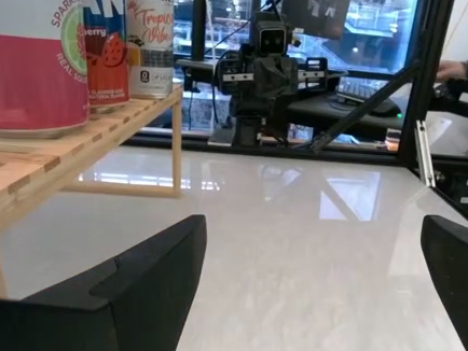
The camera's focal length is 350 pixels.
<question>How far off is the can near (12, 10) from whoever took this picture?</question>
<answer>180 millimetres</answer>
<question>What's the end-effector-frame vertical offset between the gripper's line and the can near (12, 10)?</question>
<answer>up: 71 millimetres</answer>
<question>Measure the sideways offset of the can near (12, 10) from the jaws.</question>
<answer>left: 150 millimetres</answer>
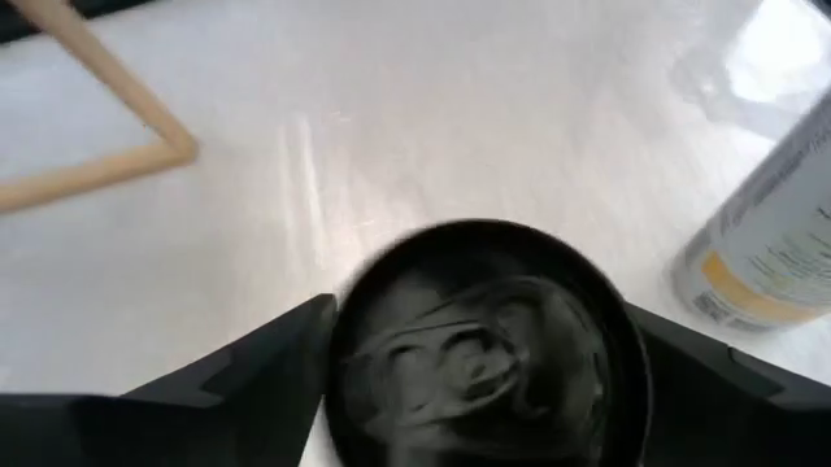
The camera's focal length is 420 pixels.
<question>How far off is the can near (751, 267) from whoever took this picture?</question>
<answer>162 millimetres</answer>
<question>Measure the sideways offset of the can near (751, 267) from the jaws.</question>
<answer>right: 119 millimetres</answer>
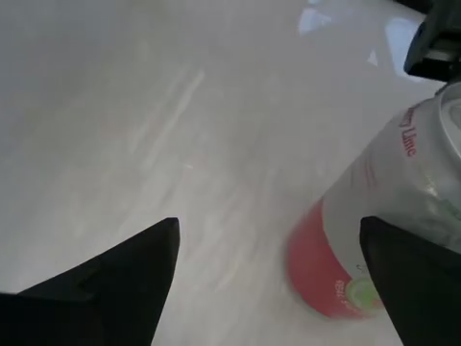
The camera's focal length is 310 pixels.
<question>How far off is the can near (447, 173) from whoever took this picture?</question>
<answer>92 millimetres</answer>
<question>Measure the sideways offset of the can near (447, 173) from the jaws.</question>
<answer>right: 51 millimetres</answer>
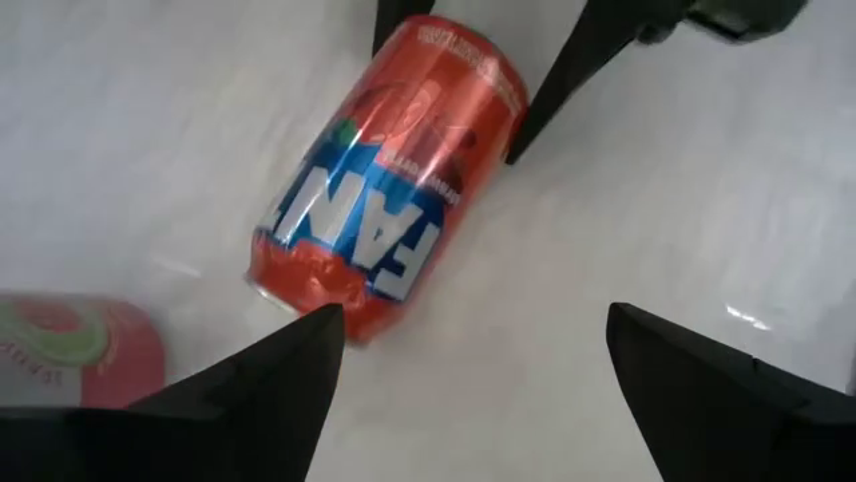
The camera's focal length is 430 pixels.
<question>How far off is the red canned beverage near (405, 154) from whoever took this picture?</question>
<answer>139 millimetres</answer>
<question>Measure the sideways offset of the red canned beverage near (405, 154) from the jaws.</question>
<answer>left: 19 millimetres</answer>
